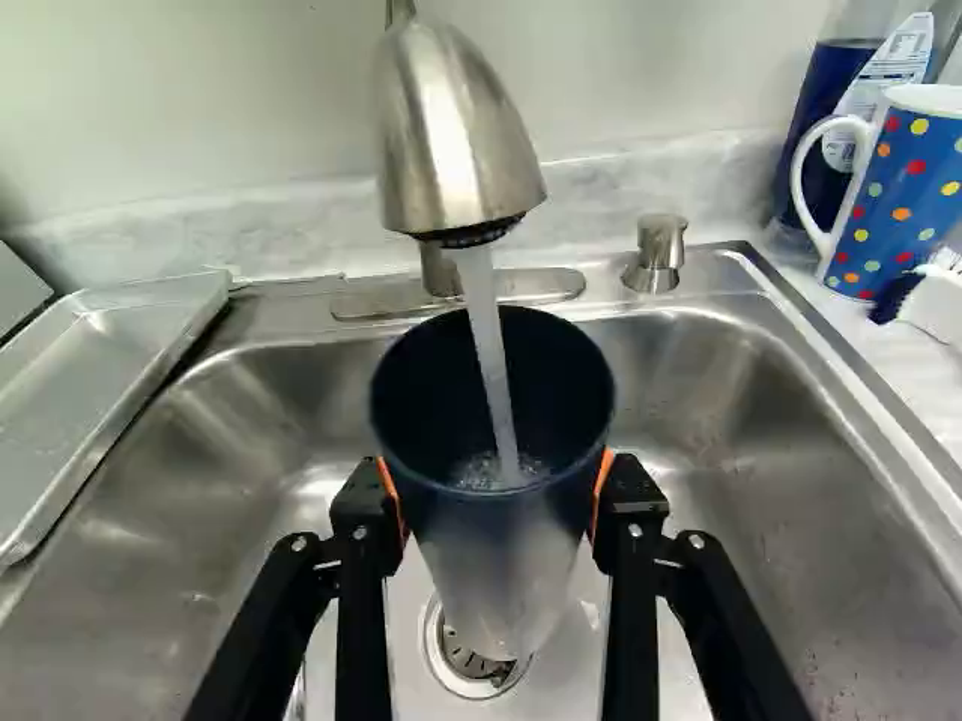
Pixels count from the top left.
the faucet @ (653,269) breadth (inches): 1.6
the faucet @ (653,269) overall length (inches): 2.8
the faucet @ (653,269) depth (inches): 13.8
